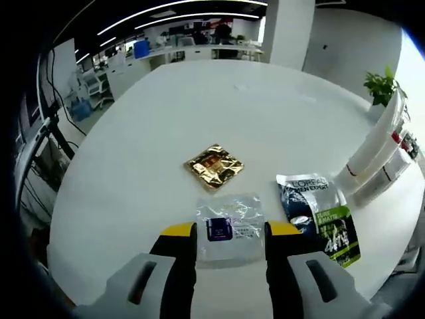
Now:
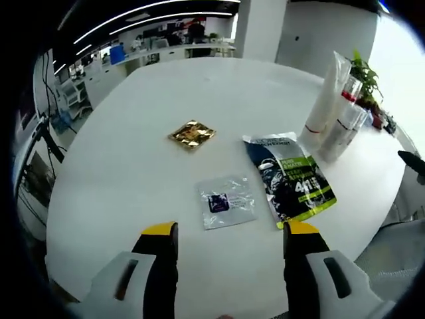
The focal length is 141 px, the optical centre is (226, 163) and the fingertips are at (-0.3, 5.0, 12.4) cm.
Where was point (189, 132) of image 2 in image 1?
[211, 162]
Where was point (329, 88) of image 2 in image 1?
[382, 130]
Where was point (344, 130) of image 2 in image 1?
[387, 181]
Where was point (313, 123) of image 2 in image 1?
[357, 167]
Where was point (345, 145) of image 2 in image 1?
[381, 191]
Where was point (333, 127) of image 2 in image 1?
[376, 175]
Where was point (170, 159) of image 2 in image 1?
[186, 196]
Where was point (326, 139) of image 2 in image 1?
[366, 185]
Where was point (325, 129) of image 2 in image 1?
[367, 173]
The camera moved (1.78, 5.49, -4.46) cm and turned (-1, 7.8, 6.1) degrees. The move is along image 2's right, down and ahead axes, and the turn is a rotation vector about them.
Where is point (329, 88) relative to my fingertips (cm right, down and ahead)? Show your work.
Same point in image 1: (382, 130)
Lens distortion: too large to triangulate
Estimated depth ~ 15.7 cm
Right of the camera ~ 16.5 cm
Down from the camera ~ -12.0 cm
From the fingertips = (right, down, depth) - fingertips = (16.5, -12.0, 15.7) - (-0.3, 5.0, 12.4) = (16.8, -17.0, 3.3) cm
Between the fingers? no
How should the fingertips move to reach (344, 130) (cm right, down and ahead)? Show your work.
Same point in image 1: (387, 181)
Lens distortion: too large to triangulate
Estimated depth ~ 16.9 cm
Right of the camera ~ 19.7 cm
Down from the camera ~ -5.5 cm
From the fingertips = (right, down, depth) - fingertips = (19.7, -5.5, 16.9) - (-0.3, 5.0, 12.4) = (20.0, -10.5, 4.5) cm
Between the fingers? no
